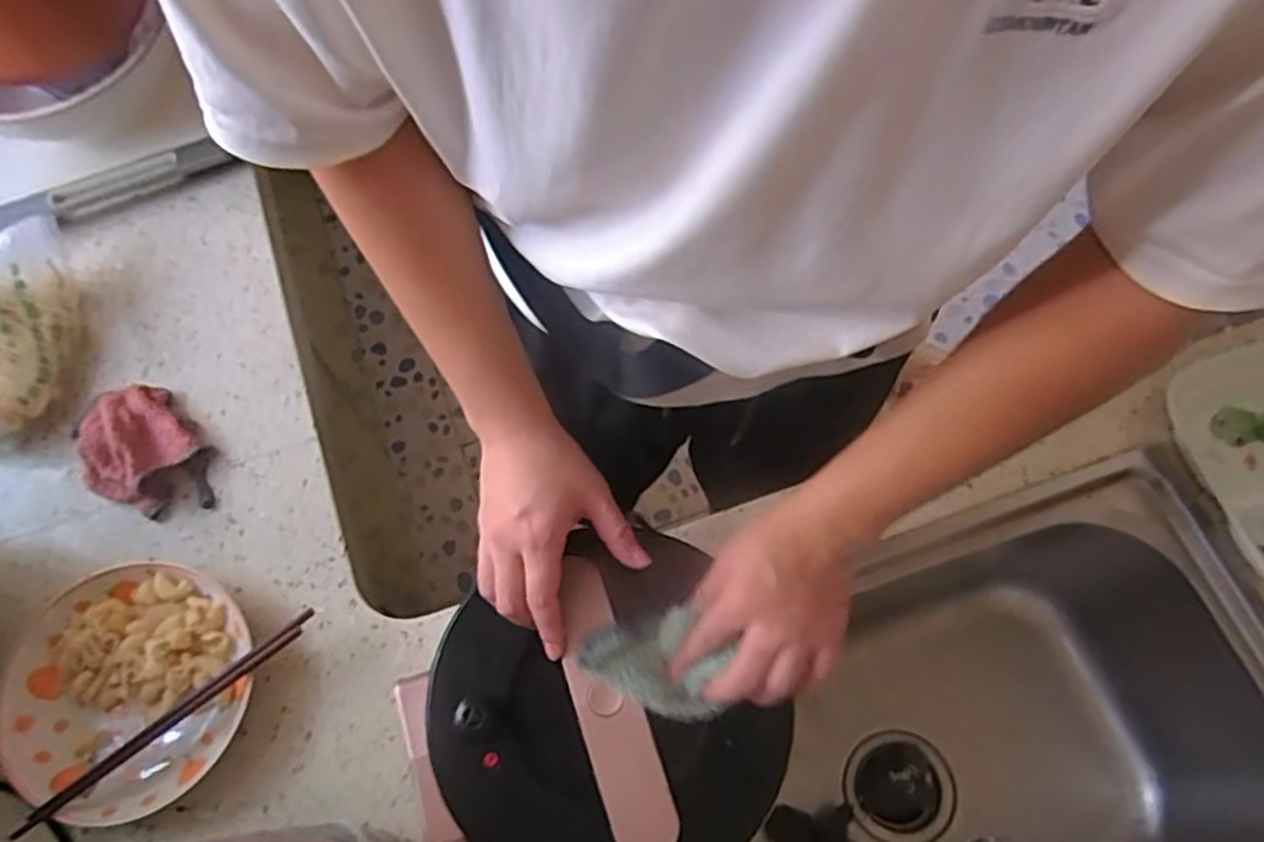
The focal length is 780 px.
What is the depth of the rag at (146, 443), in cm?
68.9
